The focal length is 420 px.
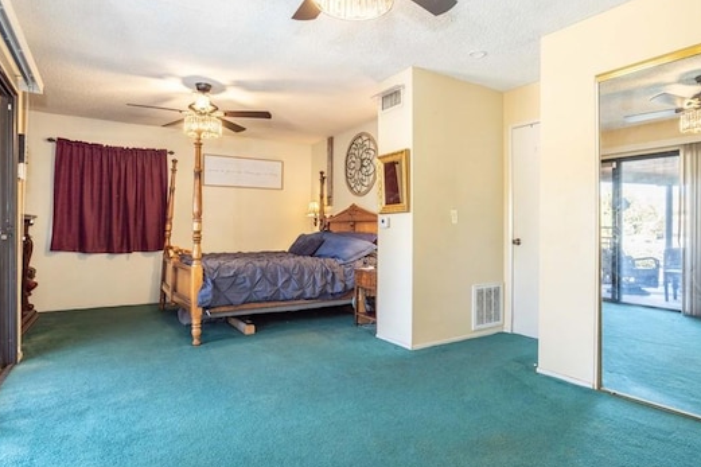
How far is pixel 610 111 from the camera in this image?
8.82ft

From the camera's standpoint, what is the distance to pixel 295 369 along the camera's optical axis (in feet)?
10.3

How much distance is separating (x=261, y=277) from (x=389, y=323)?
53.5 inches

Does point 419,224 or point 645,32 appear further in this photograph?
point 419,224

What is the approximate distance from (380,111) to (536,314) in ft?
8.22

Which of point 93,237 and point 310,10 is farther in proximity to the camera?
point 93,237

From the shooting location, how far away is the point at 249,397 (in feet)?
8.62

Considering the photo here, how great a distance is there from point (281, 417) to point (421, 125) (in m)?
2.61

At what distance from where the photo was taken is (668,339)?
2.56 m

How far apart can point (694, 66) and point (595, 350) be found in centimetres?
182

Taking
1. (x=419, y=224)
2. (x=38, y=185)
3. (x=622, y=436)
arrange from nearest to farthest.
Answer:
(x=622, y=436)
(x=419, y=224)
(x=38, y=185)

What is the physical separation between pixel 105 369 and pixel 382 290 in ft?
7.61

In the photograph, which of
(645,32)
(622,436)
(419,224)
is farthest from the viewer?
(419,224)

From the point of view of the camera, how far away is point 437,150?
150 inches

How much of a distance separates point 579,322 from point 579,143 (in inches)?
48.4

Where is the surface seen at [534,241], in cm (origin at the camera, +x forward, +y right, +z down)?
(404, 183, 8)

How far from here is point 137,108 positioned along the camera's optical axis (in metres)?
5.04

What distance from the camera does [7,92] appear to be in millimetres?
3111

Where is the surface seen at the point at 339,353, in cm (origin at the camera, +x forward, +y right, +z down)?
(352, -8, 100)

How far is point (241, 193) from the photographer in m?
6.50

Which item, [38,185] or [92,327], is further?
[38,185]

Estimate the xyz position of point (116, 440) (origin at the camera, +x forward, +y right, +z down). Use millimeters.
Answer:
(2118, -1143, 1017)

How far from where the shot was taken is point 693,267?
2453 millimetres
